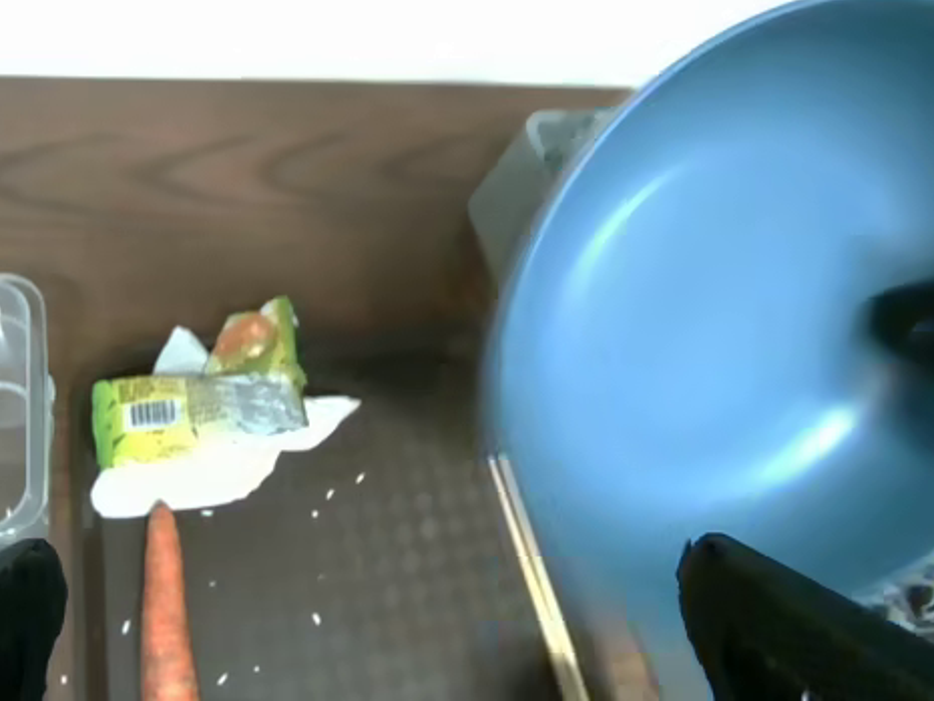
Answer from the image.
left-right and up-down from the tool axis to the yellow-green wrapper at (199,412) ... 10.4 cm left, 13.8 cm down.
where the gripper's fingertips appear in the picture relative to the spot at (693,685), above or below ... Above.
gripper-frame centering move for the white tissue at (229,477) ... 8.7 cm left, 17.3 cm down.
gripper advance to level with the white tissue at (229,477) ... 24.4 cm.
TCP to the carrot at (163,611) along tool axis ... 17.3 cm.
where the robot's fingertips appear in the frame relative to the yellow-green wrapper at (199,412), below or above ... Below.
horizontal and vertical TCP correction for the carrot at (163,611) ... 11.1 cm left, 20.7 cm down.
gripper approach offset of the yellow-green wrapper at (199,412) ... 25.9 cm.
